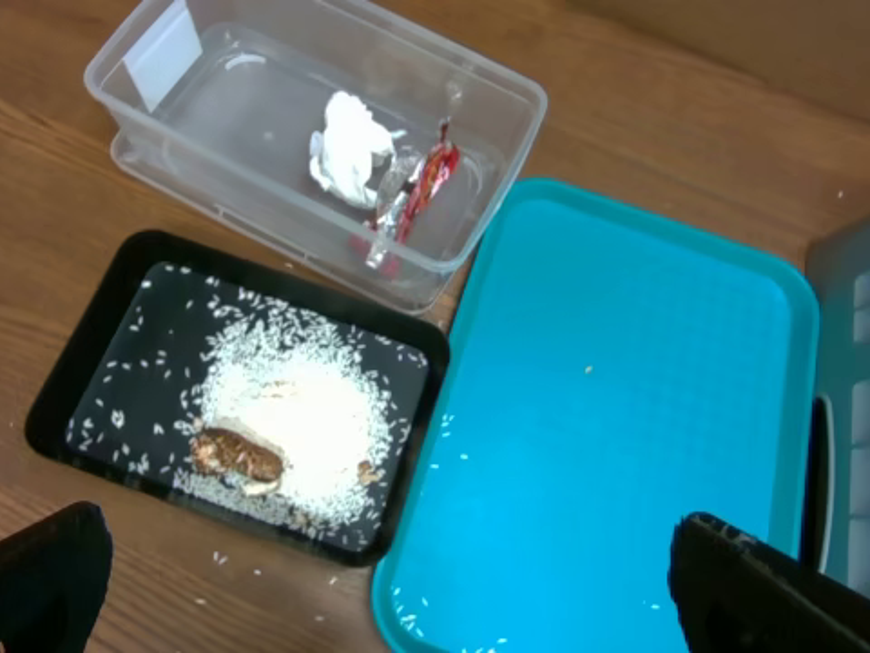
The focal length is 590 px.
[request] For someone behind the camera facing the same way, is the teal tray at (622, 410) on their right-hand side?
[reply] Yes.
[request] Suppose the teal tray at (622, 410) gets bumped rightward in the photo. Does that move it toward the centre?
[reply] No.
